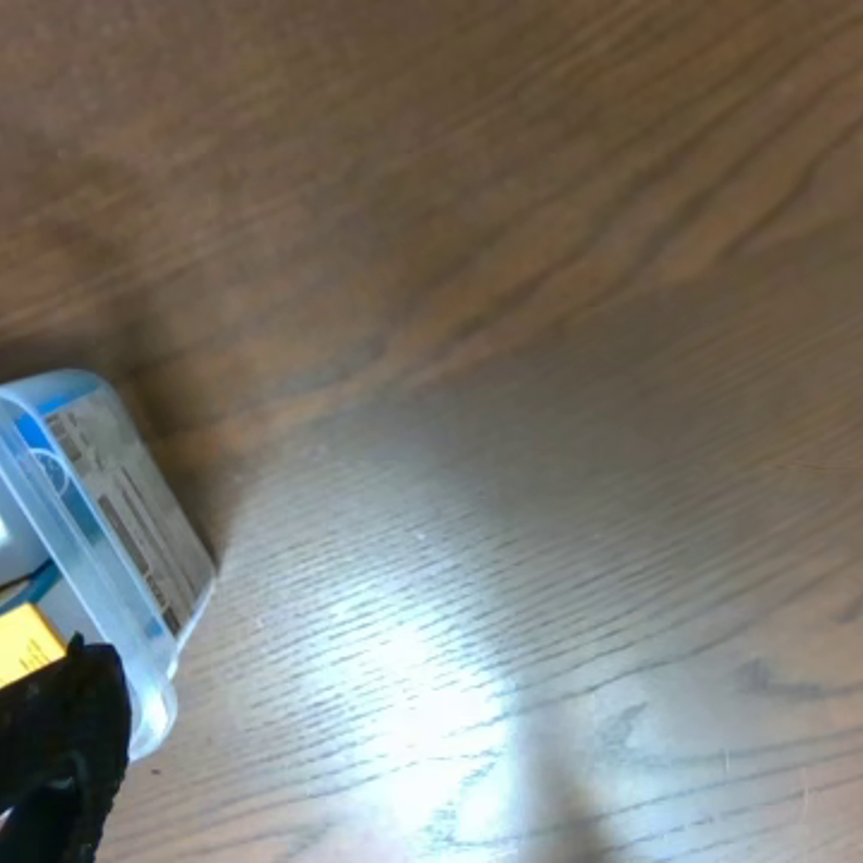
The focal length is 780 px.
How far should the end effector advance along its axis to be level with the container located at (63, 463)? I need it in m. No need to be exact. -> 0.15 meters
The yellow box located at (8, 646): left or right of the hand? -> Left
Say whether the container located at (63, 463) is left of the gripper. -> Yes
